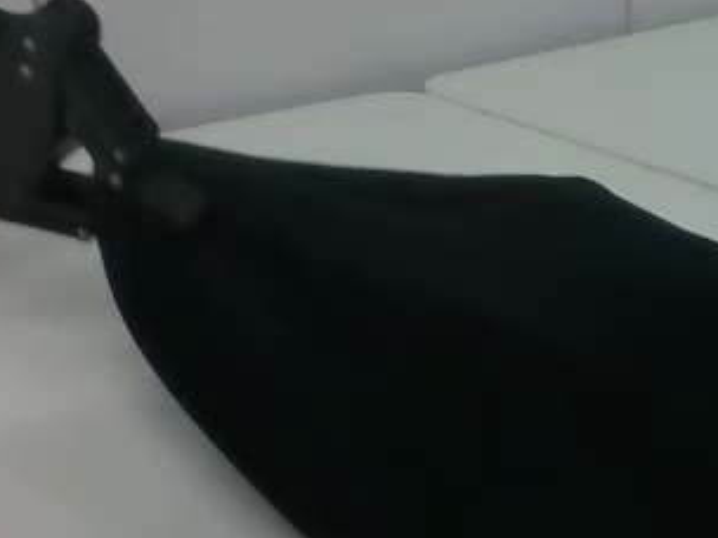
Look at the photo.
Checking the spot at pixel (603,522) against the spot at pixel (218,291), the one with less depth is the spot at pixel (603,522).
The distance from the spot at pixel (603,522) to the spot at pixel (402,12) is 21.0 inches.
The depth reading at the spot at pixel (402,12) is 33.6 inches.
